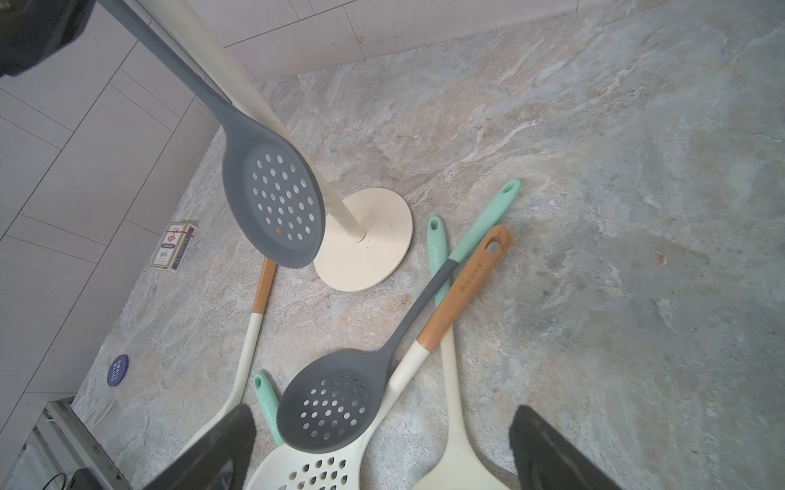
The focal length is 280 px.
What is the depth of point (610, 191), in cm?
26.3
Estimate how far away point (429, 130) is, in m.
0.383
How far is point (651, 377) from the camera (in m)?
0.208
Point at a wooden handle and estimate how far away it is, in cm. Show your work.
Location: (483, 261)
Opposite edges: (421, 344), (506, 228)
Apparent size = √((506 − 421)² + (344 − 228)²) = 144 px
Physical size ≈ 12.6 cm
Distance = focal length × physical size / apparent size = 280 × 12.6 / 144 = 24.5 cm
